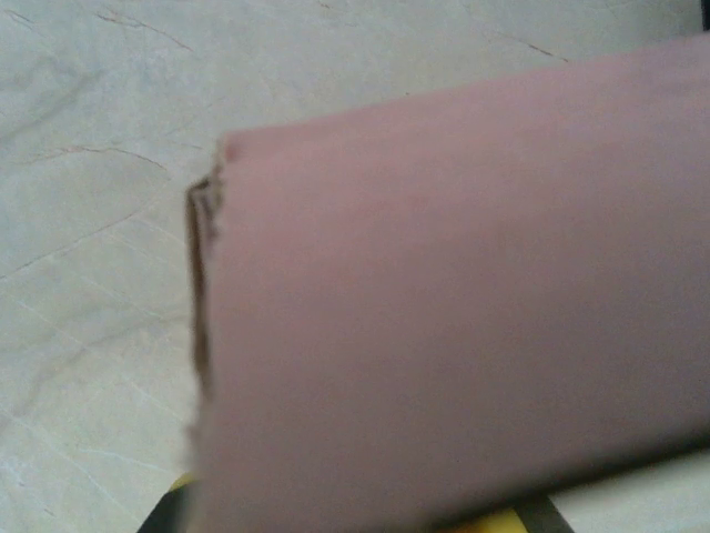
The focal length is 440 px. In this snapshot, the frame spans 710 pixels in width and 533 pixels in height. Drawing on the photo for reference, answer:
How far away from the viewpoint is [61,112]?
0.631ft

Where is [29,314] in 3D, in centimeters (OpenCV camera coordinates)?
(-13.3, 2.0, 18.0)

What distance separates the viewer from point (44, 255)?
183 mm

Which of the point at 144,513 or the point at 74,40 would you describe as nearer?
the point at 144,513

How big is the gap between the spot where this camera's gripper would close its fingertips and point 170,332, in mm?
107

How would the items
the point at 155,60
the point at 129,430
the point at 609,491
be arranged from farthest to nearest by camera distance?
1. the point at 155,60
2. the point at 129,430
3. the point at 609,491

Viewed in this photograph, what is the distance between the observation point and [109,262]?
179 millimetres

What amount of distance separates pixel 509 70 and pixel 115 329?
0.189 m

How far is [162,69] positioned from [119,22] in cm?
3.4

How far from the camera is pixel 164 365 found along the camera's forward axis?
17.0 centimetres

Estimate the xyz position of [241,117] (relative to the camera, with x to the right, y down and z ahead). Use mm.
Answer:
(-45, -63, 182)

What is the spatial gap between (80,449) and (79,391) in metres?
0.022

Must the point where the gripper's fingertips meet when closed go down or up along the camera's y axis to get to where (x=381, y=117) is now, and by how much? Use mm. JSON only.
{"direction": "up", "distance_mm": 96}

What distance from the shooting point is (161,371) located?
0.170 m

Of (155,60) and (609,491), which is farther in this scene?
(155,60)

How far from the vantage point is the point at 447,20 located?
178 millimetres

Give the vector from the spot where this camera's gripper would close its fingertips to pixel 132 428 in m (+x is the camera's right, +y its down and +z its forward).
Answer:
(-0.085, 0.027, 0.075)

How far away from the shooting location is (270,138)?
17.8 cm

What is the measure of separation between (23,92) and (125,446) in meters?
0.164

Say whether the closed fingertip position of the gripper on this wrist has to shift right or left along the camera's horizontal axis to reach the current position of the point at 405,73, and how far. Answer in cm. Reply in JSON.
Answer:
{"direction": "right", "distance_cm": 2.2}

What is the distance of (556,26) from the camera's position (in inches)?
6.80

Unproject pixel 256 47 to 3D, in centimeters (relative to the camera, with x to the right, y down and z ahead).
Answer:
(-4.0, -9.5, 18.6)

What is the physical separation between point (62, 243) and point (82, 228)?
0.035ft

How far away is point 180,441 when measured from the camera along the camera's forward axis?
6.49 inches

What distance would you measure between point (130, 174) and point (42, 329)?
73 millimetres

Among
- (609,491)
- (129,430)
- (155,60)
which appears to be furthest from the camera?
(155,60)

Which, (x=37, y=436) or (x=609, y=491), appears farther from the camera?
(x=37, y=436)
